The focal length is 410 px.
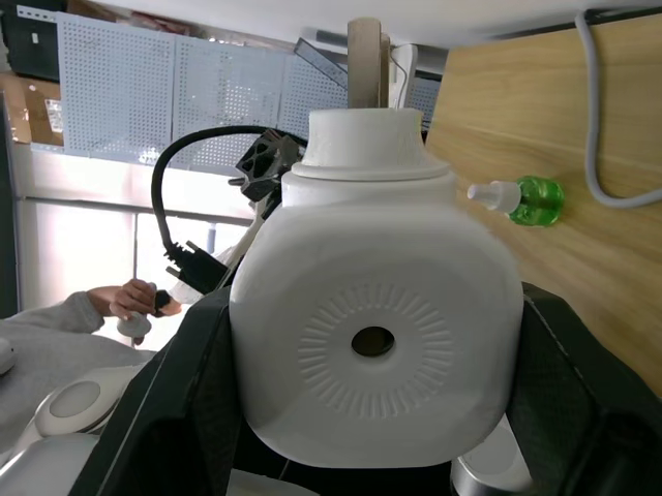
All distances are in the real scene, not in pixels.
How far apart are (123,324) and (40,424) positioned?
23.77 inches

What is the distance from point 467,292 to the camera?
73 mm

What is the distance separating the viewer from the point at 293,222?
0.236ft

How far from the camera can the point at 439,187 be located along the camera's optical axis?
7.5 cm

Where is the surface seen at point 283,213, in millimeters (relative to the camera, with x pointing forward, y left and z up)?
(78, 9, 7)

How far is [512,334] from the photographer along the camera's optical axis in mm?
77

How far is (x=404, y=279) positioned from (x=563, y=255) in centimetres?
38.0

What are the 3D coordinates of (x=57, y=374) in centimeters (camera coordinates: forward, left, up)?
(65.7, 45.2, -20.5)

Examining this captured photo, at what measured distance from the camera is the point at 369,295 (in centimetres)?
7.3

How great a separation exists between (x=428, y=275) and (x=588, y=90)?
16.25 inches

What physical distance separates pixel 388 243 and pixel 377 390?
0.101ft

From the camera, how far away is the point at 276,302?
2.82 inches

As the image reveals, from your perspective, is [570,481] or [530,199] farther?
[530,199]

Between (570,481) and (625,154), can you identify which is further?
(625,154)

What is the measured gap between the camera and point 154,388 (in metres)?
0.061

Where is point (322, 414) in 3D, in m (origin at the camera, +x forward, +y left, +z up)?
(0.081, 0.002, -0.033)

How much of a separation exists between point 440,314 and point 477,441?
3.1cm

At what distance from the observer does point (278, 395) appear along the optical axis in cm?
7.9

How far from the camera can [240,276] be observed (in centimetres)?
7.5

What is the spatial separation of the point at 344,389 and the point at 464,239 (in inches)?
1.46

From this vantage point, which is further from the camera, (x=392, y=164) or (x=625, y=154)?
(x=625, y=154)
